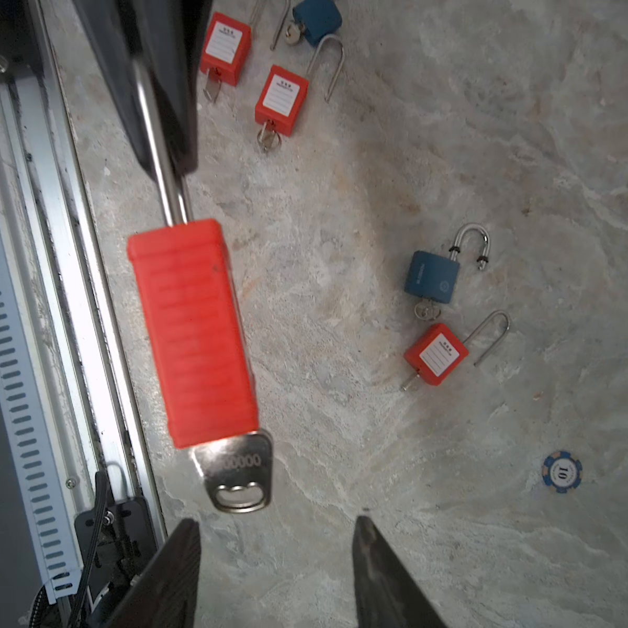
Operator: If the wrist turned the camera toward the blue-bodied padlock seen at (433,273), would it be turning left or right?
(A) right
(B) left
Robot: A
Operator: Nudging the red padlock seen at (436,354) so it sits further from the image's vertical centre line means moving it which way, left or right?
(A) left
(B) right
Robot: B
Operator: A puck slides from the blue-bodied padlock seen at (433,273) horizontally toward the left border of the image. Will it go over the image's central vertical line?
(A) no
(B) yes
Robot: B
